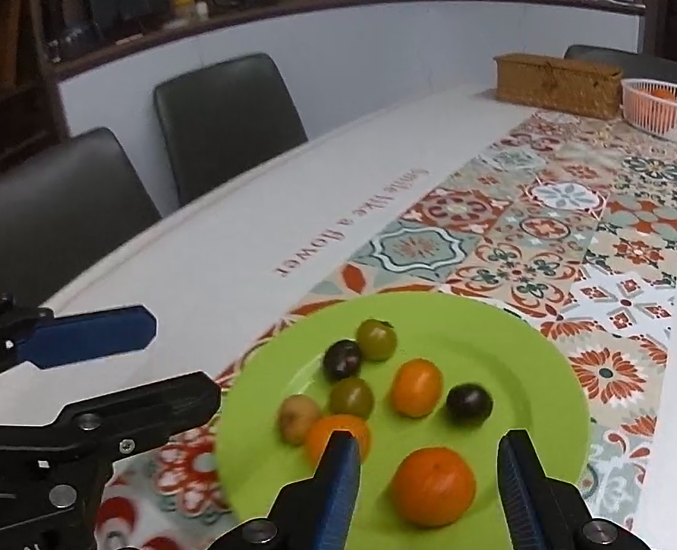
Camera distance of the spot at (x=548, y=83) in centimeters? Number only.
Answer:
82.3
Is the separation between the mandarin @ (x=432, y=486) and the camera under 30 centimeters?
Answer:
Yep.
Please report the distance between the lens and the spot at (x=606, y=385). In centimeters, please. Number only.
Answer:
26.7
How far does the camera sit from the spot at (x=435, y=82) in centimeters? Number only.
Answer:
196.0
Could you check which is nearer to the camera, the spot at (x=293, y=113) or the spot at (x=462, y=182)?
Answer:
spot at (x=462, y=182)
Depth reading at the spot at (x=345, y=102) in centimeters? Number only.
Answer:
155.9
